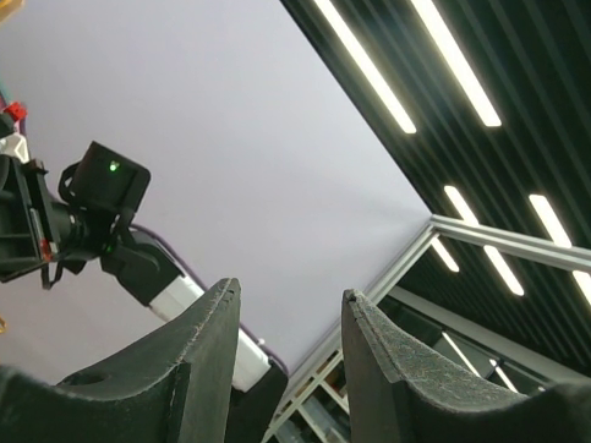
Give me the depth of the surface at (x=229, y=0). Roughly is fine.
0.8 metres or so.

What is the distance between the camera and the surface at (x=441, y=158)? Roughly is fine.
Maybe 3.3 metres.

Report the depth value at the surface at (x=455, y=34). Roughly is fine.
The surface at (x=455, y=34) sits about 2.3 metres away.

